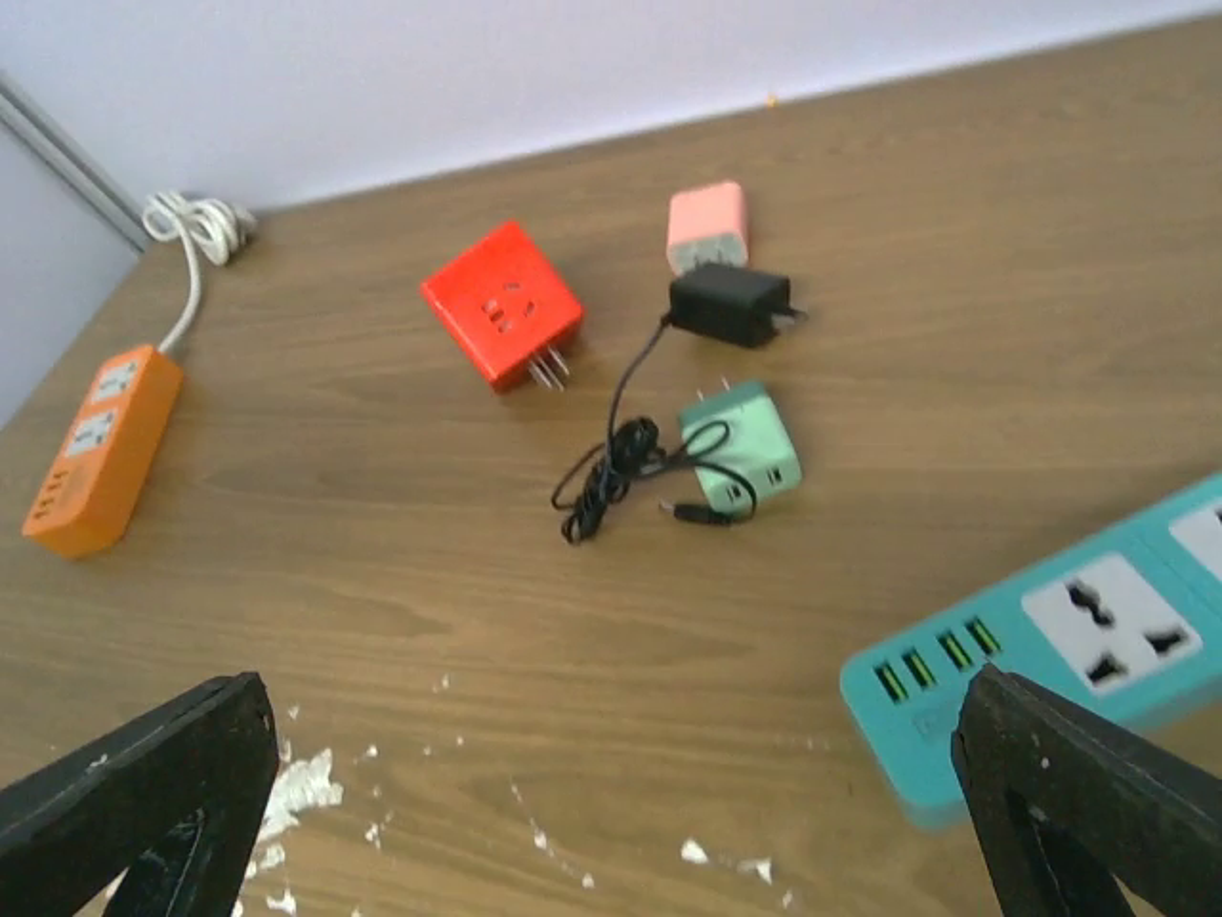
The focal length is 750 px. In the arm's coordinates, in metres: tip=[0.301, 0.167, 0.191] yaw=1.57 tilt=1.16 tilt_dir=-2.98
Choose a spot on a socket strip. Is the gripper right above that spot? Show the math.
Socket strip: pixel (1114, 621)
Going straight down, the gripper lands at: (826, 911)
Offset right in the image ≈ 0.099 m
Offset up in the image ≈ 0.064 m
Image right, in the arm's axes = (cos(yaw), sin(yaw)) = (cos(1.57), sin(1.57)) = (0.001, 1.000)
Image up, in the arm's axes = (-sin(yaw), cos(yaw)) = (-1.000, 0.001)
Move = offset right · image right + offset up · image up = 0.099 · (0.001, 1.000) + 0.064 · (-1.000, 0.001) = (-0.064, 0.099) m
New position = tip + move = (0.301, 0.167) + (-0.064, 0.099) = (0.237, 0.266) m
Length of the move = √((-0.064)² + 0.099²) = 0.118 m
Lined up (within 0.02 m)? 0.118 ≥ 0.02, so no
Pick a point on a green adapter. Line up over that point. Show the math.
Green adapter: pixel (757, 449)
Going straight down, the gripper lands at: (826, 911)
Offset right in the image ≈ 0.005 m (measured parallel to the ground, though from here the point appears left of the landing spot)
Offset up in the image ≈ 0.159 m
Image right, in the arm's axes = (cos(yaw), sin(yaw)) = (cos(1.57), sin(1.57)) = (0.001, 1.000)
Image up, in the arm's axes = (-sin(yaw), cos(yaw)) = (-1.000, 0.001)
Move = offset right · image right + offset up · image up = 0.005 · (0.001, 1.000) + 0.159 · (-1.000, 0.001) = (-0.159, 0.005) m
New position = tip + move = (0.301, 0.167) + (-0.159, 0.005) = (0.142, 0.172) m
Length of the move = √((-0.159)² + 0.005²) = 0.159 m
Lined up already (within 0.02 m)? 0.159 ≥ 0.02, so no
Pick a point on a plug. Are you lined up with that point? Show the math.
Plug: pixel (499, 297)
Going straight down, the gripper lands at: (826, 911)
Offset right in the image ≈ -0.100 m
Offset up in the image ≈ 0.254 m
Image right, in the arm's axes = (cos(yaw), sin(yaw)) = (cos(1.57), sin(1.57)) = (0.001, 1.000)
Image up, in the arm's axes = (-sin(yaw), cos(yaw)) = (-1.000, 0.001)
Move = offset right · image right + offset up · image up = -0.100 · (0.001, 1.000) + 0.254 · (-1.000, 0.001) = (-0.254, -0.100) m
New position = tip + move = (0.301, 0.167) + (-0.254, -0.100) = (0.047, 0.067) m
Length of the move = √((-0.254)² + (-0.100)²) = 0.273 m
Lined up (within 0.02 m)? 0.273 ≥ 0.02, so no
